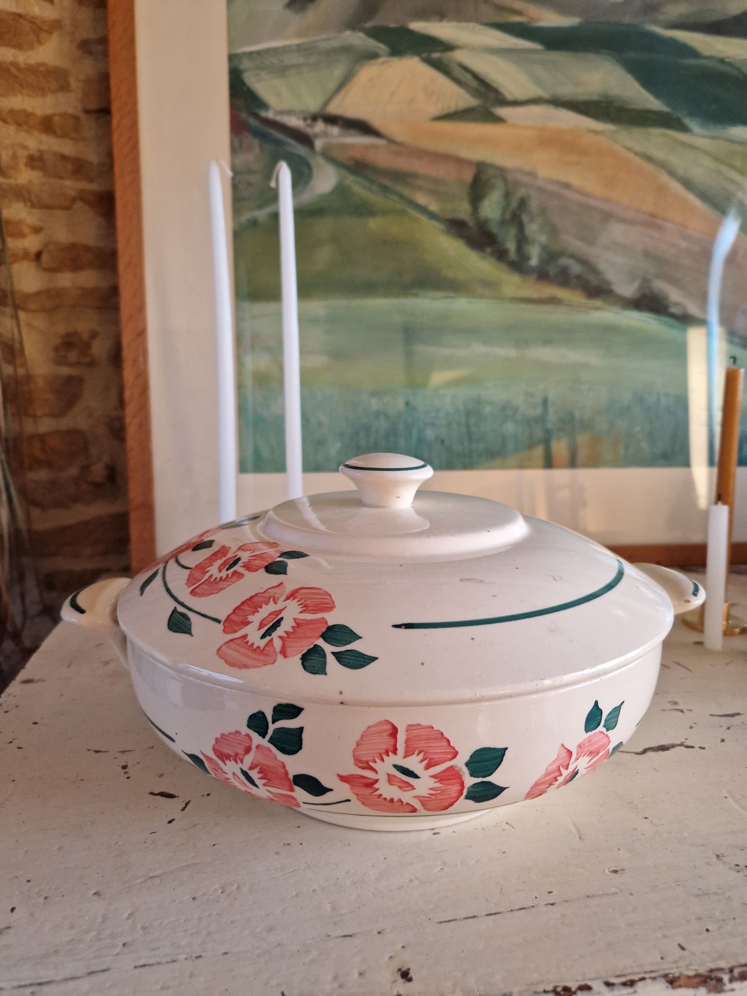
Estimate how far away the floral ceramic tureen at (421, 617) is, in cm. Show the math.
Endpoints: (65, 617), (701, 589)
Real size ~ 31.4 cm
Apparent size = sqrt((701 - 65)**2 + (617 - 589)**2) = 637 px
Focal length ~ 660 px
Distance from the camera = focal length * real size / apparent size = 660 * 31.4 / 637 = 32.5 cm
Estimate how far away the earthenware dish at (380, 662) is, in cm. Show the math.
Endpoints: (63, 617), (700, 588)
Real size ~ 31.4 cm
Apparent size = sqrt((700 - 63)**2 + (617 - 588)**2) = 638 px
Distance from the camera = focal length * real size / apparent size = 660 * 31.4 / 638 = 32.5 cm
